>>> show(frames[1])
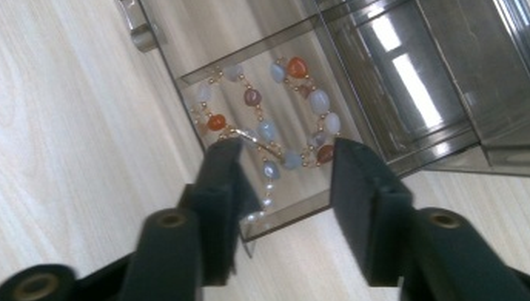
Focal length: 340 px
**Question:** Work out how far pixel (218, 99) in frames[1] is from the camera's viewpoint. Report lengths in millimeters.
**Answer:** 150 mm

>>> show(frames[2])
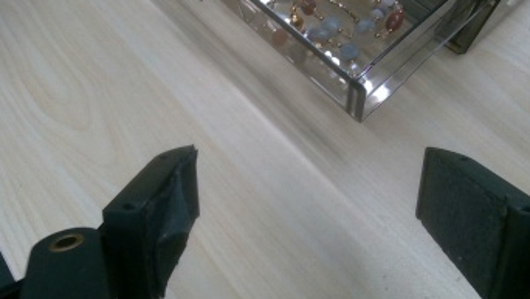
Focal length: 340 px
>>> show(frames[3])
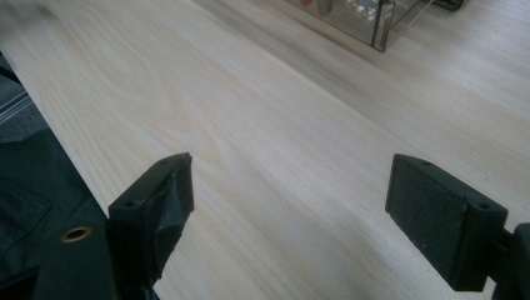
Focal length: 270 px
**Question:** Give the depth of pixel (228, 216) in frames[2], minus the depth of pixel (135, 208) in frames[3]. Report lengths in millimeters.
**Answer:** 96 mm

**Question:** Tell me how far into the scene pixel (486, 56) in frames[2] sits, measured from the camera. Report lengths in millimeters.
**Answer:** 185 mm

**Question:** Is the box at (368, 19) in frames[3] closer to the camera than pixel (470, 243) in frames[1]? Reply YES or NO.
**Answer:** NO

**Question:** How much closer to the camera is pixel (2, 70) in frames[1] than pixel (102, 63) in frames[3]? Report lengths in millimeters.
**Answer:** 27 mm

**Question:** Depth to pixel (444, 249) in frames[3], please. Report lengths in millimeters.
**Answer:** 71 mm

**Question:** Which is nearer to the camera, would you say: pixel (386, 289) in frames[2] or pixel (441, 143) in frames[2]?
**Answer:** pixel (386, 289) in frames[2]

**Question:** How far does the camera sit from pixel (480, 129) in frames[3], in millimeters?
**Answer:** 142 mm

